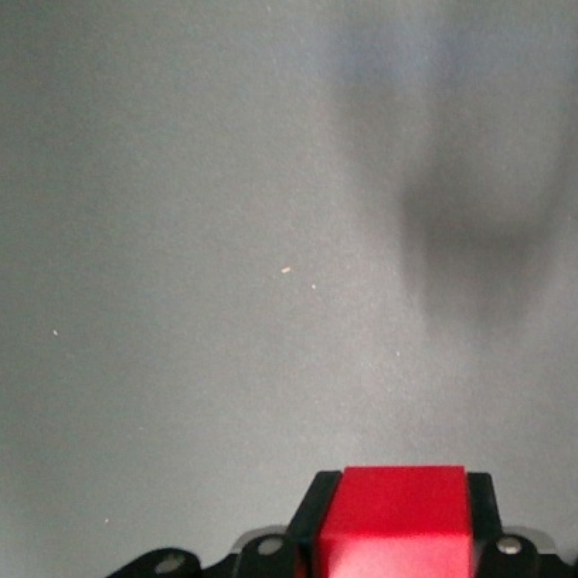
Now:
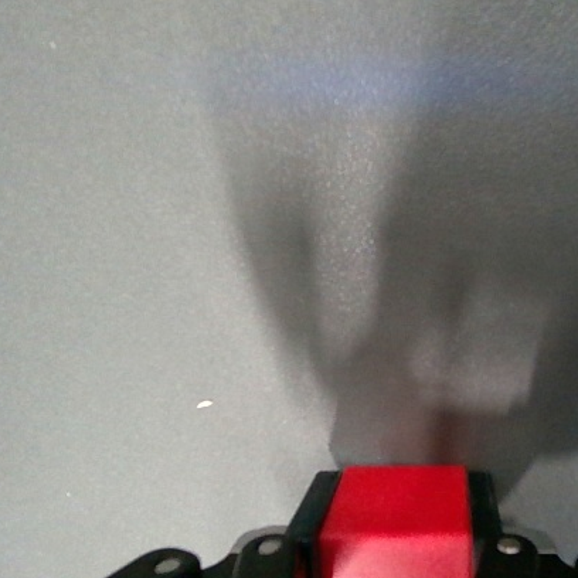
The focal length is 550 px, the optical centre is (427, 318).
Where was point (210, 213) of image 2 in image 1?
[453, 419]
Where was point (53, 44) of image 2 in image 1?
[392, 355]
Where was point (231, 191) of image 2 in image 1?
[466, 410]
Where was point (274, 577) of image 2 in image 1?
on the gripper
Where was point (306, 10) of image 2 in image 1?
[516, 341]
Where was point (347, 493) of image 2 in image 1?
on the gripper
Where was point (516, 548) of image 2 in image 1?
on the gripper
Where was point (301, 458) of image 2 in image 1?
hidden
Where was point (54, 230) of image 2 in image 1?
[365, 429]
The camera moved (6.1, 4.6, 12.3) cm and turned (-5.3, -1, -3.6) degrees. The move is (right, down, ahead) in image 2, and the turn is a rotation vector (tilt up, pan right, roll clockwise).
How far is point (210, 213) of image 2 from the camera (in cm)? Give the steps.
Match in image 1: (453, 419)
Lens distortion: small
Without the rotation = (453, 419) rotated by (5.3, 1, 3.6) degrees = (458, 369)
Shift in x = 458 − 210 = 248 px
Pixels from centre = 458 − 427 = 31 px
Depth = (focal length × move right − pixels from centre × move ahead) ÷ shift = (550 × 6.1 − 31 × 12.3) ÷ 248 = (3355 − 381.3) ÷ 248 = 2973.7 ÷ 248 = 12.0 cm
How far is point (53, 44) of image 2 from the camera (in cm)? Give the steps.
Match in image 1: (392, 355)
Lens distortion: small
Without the rotation = (392, 355) rotated by (5.3, 1, 3.6) degrees = (401, 302)
Shift in x = 401 − 53 = 348 px
Pixels from centre = 401 − 427 = -26 px
Depth = (focal length × move right − pixels from centre × move ahead) ÷ shift = (550 × 6.1 − (-26) × 12.3) ÷ 348 = (3355 − (-319.8)) ÷ 348 = 3674.8 ÷ 348 = 10.6 cm
